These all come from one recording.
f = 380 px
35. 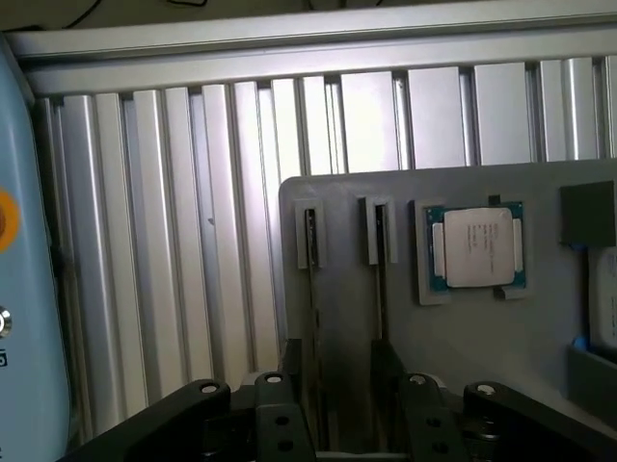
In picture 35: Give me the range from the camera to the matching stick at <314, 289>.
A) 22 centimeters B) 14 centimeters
A
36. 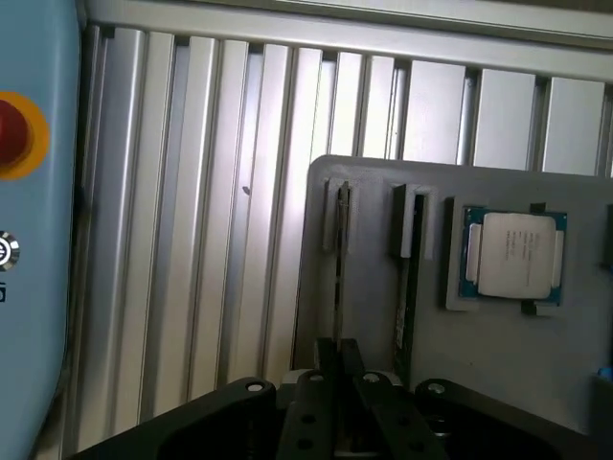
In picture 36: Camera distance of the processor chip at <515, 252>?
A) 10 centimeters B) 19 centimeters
B
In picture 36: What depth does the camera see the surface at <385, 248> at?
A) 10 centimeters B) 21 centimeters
B
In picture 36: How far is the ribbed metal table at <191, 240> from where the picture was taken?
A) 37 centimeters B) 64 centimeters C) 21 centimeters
C
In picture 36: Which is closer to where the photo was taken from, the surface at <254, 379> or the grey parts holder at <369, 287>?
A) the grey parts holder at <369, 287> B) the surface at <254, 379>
B
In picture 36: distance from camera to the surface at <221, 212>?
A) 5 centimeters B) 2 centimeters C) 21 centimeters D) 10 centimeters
C
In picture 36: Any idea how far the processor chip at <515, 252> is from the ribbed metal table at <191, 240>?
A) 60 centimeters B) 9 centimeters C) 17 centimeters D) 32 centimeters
C
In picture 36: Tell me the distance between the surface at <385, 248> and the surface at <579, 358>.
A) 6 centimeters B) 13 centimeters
B
